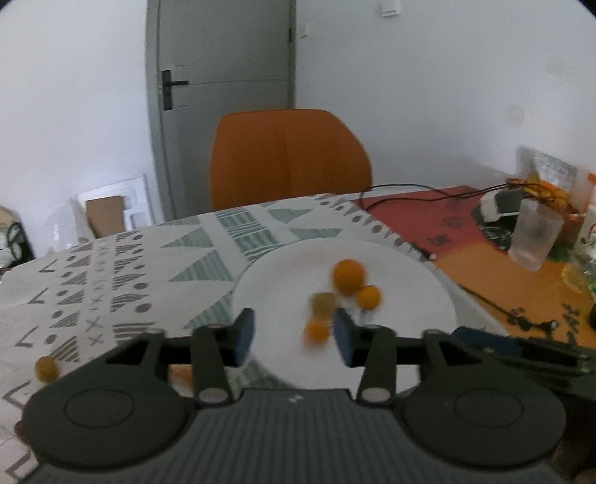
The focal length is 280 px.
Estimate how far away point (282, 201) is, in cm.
51.9
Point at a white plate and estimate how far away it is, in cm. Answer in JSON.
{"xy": [278, 286], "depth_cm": 28.2}
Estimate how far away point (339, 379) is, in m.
0.194
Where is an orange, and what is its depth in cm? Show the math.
Position in the image: (348, 271)
Edge pixels: (336, 263), (360, 287)
Apparent size = sqrt((360 - 336)**2 + (287 - 263)**2) = 34 px
Physical size ~ 3.5 cm
Depth = focal length * physical size / apparent size = 280 * 3.5 / 34 = 28.8 cm
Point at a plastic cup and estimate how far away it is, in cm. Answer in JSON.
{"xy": [528, 246], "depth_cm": 33.9}
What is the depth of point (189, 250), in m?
0.367
